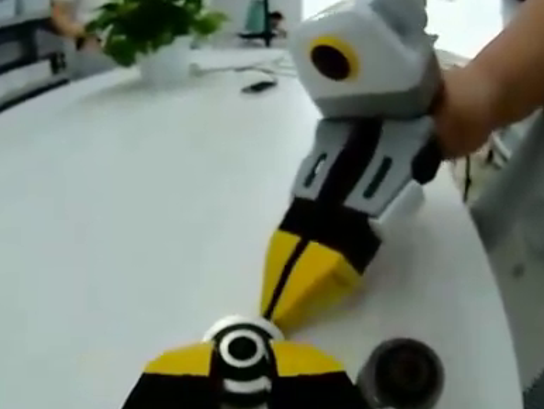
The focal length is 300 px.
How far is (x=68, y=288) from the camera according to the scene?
0.520ft

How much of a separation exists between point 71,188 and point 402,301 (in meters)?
0.317

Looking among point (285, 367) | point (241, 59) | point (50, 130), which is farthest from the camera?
point (241, 59)

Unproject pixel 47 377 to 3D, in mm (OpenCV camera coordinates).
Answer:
(-115, 92, 105)

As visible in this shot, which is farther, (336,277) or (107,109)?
(107,109)

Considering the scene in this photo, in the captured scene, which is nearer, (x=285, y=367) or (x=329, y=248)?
(x=285, y=367)

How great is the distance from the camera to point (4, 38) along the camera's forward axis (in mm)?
1462

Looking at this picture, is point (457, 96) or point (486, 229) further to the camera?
point (486, 229)

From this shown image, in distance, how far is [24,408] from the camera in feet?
0.278

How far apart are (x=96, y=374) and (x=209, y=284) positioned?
0.087m

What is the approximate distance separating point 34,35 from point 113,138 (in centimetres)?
272.1

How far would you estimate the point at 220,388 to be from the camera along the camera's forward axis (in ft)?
0.327

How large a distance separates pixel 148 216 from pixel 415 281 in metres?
0.207

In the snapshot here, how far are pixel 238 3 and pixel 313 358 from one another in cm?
542.7

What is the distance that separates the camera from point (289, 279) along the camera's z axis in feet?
0.480

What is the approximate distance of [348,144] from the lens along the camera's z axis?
0.164m

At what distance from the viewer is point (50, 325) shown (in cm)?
13.2

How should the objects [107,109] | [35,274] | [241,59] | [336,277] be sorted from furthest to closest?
[241,59] → [107,109] → [35,274] → [336,277]

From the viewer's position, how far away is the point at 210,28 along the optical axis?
65.7cm

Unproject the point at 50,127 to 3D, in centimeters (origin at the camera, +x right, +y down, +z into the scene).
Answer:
(-43.0, -15.5, 45.6)

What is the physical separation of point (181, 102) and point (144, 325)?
48.5 cm

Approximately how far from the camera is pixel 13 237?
0.191m

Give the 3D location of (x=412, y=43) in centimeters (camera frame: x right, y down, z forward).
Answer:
(6.5, -7.1, 11.0)
